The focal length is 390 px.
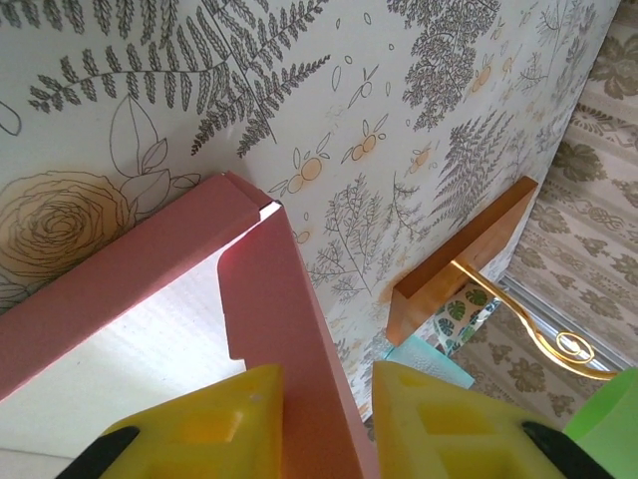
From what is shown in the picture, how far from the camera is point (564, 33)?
0.891 ft

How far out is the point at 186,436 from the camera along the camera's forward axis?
0.231ft

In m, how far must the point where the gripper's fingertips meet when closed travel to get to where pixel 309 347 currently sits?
0.01

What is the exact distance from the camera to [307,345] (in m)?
0.10

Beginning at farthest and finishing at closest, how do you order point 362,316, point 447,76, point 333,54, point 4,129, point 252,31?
point 362,316 > point 447,76 > point 333,54 > point 252,31 > point 4,129

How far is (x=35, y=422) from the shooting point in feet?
0.51

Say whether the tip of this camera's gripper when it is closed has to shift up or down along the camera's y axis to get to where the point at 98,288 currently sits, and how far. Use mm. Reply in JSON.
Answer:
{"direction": "up", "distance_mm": 20}

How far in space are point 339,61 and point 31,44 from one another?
9.8 centimetres

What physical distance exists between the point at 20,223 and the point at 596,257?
68.3cm

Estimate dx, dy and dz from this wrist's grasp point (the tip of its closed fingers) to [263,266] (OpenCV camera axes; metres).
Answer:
(-0.022, -0.025, 0.037)

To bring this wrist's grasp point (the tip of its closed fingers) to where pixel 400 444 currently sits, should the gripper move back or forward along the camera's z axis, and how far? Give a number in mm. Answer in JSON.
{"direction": "back", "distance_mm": 31}

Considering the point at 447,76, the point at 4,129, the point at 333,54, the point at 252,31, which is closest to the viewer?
the point at 4,129

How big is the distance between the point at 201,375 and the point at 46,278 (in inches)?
4.70

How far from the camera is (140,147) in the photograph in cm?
11.6

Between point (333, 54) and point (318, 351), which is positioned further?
point (333, 54)

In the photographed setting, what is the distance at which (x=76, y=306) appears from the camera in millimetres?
110

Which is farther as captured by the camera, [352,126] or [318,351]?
[352,126]

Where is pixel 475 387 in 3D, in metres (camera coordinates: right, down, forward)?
(0.310, 0.300, 0.784)

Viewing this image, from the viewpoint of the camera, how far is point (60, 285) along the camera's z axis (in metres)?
0.12

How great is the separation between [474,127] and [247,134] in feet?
0.61

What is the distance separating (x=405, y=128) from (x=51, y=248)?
16.9cm

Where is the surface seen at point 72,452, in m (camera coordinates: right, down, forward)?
(-0.120, 0.102, 0.185)

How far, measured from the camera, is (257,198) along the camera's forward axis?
0.409 ft

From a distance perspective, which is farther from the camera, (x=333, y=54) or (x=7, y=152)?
(x=333, y=54)

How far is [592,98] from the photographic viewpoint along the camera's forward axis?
1.312 feet

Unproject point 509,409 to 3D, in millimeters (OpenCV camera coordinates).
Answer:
(33, 30, 68)

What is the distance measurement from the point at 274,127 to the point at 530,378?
823mm
